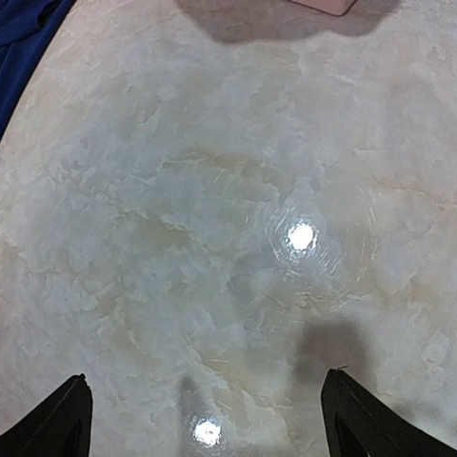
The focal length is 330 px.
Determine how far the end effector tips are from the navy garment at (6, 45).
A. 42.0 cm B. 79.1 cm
A
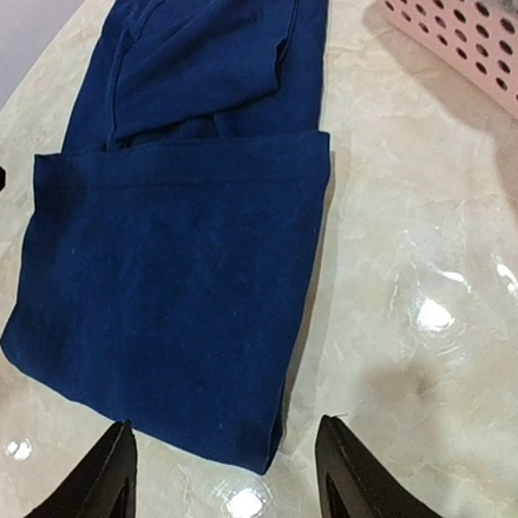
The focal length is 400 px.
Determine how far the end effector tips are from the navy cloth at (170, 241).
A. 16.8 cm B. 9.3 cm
A
